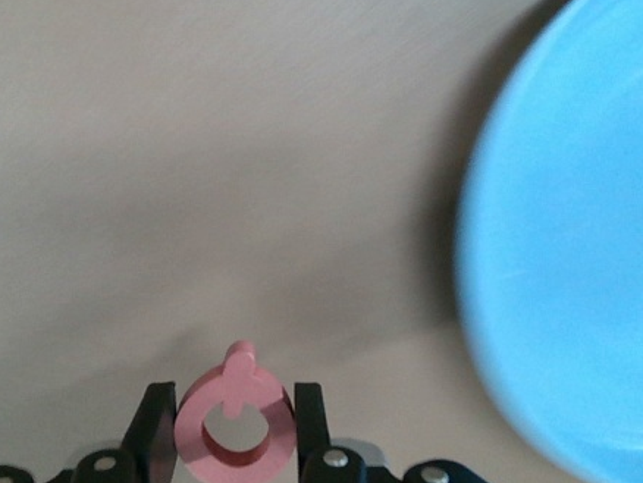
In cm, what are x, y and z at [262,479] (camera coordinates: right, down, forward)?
(-1.6, 6.3, 15.5)

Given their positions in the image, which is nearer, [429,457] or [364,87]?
[364,87]

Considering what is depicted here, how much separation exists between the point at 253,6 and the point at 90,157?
0.074 metres

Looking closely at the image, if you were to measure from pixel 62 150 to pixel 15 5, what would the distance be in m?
0.048

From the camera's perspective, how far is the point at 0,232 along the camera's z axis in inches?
7.31

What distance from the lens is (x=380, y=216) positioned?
0.660 ft

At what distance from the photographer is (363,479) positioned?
115 mm

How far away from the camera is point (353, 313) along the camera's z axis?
209 millimetres

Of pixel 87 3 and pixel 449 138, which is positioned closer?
pixel 87 3

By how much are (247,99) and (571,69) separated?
107mm

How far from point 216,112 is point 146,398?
9.3cm

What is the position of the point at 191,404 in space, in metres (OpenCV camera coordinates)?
(-0.034, 0.043, 0.150)

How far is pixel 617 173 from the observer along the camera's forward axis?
0.670 feet

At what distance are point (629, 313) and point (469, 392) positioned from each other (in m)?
0.064

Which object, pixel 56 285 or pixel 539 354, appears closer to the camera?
pixel 56 285

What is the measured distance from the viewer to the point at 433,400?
22.2 centimetres

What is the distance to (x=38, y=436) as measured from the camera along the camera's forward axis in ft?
0.677

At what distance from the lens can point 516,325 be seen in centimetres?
20.9

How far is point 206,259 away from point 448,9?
4.62 inches

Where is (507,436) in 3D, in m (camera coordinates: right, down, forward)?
(0.071, 0.075, 0.230)

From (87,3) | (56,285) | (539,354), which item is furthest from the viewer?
(539,354)

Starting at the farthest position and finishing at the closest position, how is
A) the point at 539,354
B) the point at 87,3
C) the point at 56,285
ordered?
the point at 539,354
the point at 56,285
the point at 87,3

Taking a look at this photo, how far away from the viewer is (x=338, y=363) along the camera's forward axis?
21.3 centimetres
